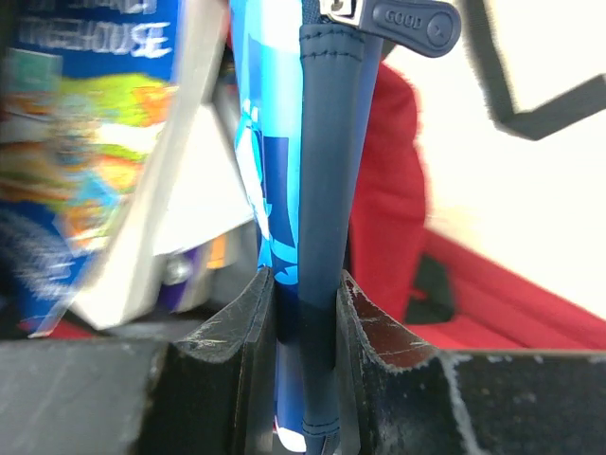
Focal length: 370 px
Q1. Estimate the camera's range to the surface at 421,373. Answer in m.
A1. 0.042

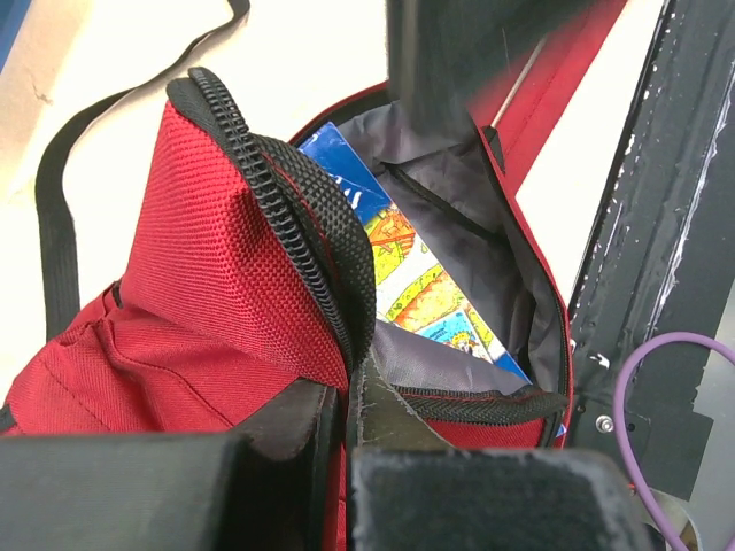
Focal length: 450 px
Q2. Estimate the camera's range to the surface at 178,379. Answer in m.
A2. 0.163

